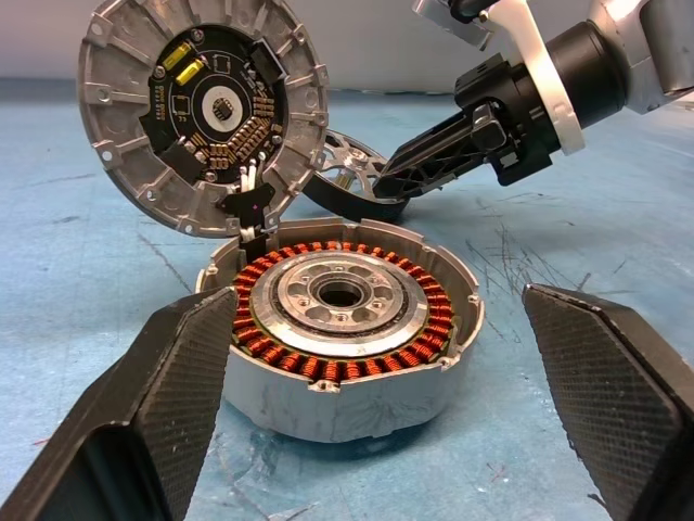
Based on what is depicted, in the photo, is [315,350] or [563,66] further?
[563,66]

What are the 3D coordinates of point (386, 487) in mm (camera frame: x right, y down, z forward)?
(12, 64, 121)

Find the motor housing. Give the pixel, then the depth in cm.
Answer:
(345, 327), 13.7 cm

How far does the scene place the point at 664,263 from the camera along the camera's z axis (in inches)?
9.76

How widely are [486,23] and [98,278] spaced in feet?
0.721

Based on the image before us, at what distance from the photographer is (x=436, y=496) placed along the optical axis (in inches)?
4.73

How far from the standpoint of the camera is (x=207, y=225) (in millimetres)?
157

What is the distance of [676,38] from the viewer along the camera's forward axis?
0.602ft

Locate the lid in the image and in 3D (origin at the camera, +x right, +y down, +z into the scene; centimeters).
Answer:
[203,115], at (-5.1, -5.3, 15.1)

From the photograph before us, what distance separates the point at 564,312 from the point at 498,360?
3.48 inches

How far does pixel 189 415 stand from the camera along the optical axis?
0.245 ft

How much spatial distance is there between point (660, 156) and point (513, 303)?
0.381 meters

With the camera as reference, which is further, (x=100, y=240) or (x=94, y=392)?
(x=100, y=240)

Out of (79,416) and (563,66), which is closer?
(79,416)

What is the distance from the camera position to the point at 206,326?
8.5 centimetres

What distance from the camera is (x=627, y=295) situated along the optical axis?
0.704 feet

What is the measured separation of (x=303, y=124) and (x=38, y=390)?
13.4 centimetres

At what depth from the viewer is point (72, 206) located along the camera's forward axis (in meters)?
0.242

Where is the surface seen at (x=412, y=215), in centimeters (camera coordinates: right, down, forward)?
(4.1, -3.0, 26.5)
